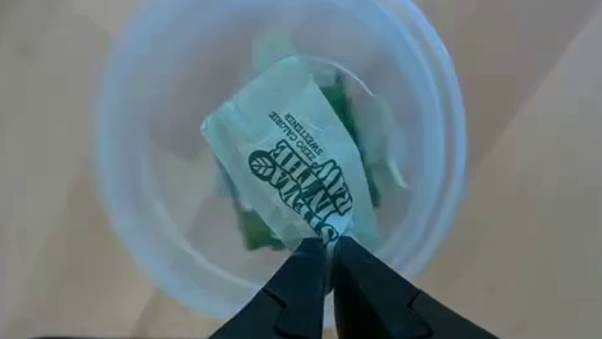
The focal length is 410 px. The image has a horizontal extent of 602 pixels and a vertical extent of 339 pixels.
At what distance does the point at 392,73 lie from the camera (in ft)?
0.498

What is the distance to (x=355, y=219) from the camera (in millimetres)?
116

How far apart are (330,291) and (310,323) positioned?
36 millimetres

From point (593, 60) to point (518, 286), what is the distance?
8.0 centimetres

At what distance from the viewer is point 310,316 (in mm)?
64

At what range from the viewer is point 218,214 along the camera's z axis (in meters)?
0.170

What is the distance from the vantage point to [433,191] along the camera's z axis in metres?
0.124

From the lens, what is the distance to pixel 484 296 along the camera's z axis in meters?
0.154

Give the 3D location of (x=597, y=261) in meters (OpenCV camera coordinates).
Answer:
(0.102, 0.032, 0.146)

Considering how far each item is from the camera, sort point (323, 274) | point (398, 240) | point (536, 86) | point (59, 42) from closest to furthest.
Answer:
point (323, 274) → point (398, 240) → point (536, 86) → point (59, 42)

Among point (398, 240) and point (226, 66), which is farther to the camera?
point (226, 66)

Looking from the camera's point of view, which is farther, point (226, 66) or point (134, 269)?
point (134, 269)

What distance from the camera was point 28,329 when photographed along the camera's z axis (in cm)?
19.7

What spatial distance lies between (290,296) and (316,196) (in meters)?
0.047

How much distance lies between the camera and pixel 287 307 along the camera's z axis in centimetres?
6.7

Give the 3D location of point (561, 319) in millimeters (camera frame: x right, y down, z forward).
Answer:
(93, 53, 150)

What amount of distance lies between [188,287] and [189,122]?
2.74 inches
